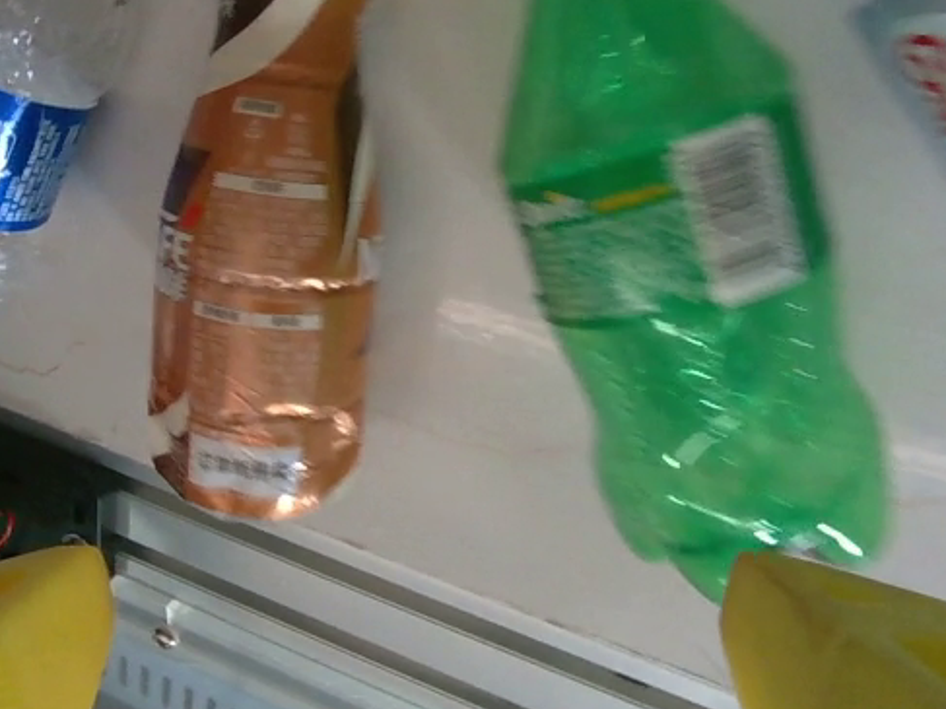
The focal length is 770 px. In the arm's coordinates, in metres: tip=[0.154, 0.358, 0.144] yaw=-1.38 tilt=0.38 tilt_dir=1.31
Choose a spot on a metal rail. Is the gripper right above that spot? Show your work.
Metal rail: at (373, 626)
Where the gripper would land: (544, 359)
Error right in the image ≈ -0.062 m
Error up in the image ≈ -0.128 m
Image right, in the arm's axes = (cos(yaw), sin(yaw)) = (cos(-1.38), sin(-1.38)) = (0.190, -0.982)
Image up, in the arm's axes = (-sin(yaw), cos(yaw)) = (0.982, 0.190)
Move = error right · image right + error up · image up = -0.062 · (0.190, -0.982) + (-0.128) · (0.982, 0.190) = (-0.137, 0.037) m
New position = tip + move = (0.154, 0.358) + (-0.137, 0.037) = (0.017, 0.395) m
Length of the move = √((-0.137)² + 0.037²) = 0.142 m
Lined up (within 0.02 m)? 0.142 ≥ 0.02, so no
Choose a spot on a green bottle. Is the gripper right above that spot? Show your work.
Green bottle: at (684, 257)
Where the gripper would land: (544, 359)
Error right in the image ≈ 0.026 m
Error up in the image ≈ 0.030 m
Image right, in the arm's axes = (cos(yaw), sin(yaw)) = (cos(-1.38), sin(-1.38)) = (0.190, -0.982)
Image up, in the arm's axes = (-sin(yaw), cos(yaw)) = (0.982, 0.190)
Move = error right · image right + error up · image up = 0.026 · (0.190, -0.982) + 0.030 · (0.982, 0.190) = (0.034, -0.020) m
New position = tip + move = (0.154, 0.358) + (0.034, -0.020) = (0.188, 0.338) m
Length of the move = √(0.034² + (-0.020)²) = 0.039 m
Lined up (within 0.02 m)? 0.039 ≥ 0.02, so no
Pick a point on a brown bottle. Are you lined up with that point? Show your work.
Brown bottle: at (267, 237)
Where the gripper would land: (544, 359)
Error right in the image ≈ -0.065 m
Error up in the image ≈ 0.024 m
Image right, in the arm's axes = (cos(yaw), sin(yaw)) = (cos(-1.38), sin(-1.38)) = (0.190, -0.982)
Image up, in the arm's axes = (-sin(yaw), cos(yaw)) = (0.982, 0.190)
Move = error right · image right + error up · image up = -0.065 · (0.190, -0.982) + 0.024 · (0.982, 0.190) = (0.011, 0.068) m
New position = tip + move = (0.154, 0.358) + (0.011, 0.068) = (0.165, 0.426) m
Length of the move = √(0.011² + 0.068²) = 0.069 m
Lined up (within 0.02 m)? 0.069 ≥ 0.02, so no
